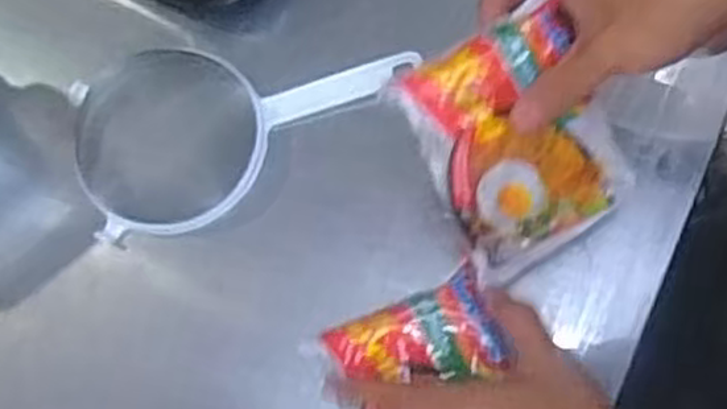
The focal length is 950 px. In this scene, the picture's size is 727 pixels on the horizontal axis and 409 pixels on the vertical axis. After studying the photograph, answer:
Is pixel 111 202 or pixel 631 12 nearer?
pixel 631 12

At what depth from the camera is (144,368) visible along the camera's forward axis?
1.943 ft

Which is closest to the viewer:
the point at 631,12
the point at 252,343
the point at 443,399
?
the point at 631,12

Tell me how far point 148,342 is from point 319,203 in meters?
0.132

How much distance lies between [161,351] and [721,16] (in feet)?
1.226

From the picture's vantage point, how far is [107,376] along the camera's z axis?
23.35 inches

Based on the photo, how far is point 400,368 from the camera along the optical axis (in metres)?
0.512

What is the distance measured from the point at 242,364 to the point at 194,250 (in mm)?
73

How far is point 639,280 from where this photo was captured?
56.3cm

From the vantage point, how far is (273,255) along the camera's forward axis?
1.896ft

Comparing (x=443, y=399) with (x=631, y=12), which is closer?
(x=631, y=12)

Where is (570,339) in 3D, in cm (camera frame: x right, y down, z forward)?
(12.3, 8.0, 55.5)

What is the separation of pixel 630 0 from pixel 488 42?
72mm

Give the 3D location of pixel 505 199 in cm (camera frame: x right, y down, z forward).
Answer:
(7.7, -0.2, 50.4)

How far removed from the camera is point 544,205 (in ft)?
1.652

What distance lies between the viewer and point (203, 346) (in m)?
0.588

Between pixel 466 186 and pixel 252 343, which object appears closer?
pixel 466 186

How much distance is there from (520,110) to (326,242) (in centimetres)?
15.8

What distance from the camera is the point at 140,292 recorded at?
0.595 meters

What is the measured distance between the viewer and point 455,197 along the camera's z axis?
50.3 cm

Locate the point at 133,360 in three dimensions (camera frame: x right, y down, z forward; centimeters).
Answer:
(-13.1, 9.1, 59.4)

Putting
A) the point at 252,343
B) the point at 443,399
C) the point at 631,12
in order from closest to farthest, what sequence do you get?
the point at 631,12 → the point at 443,399 → the point at 252,343

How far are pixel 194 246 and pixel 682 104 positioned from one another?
311 millimetres
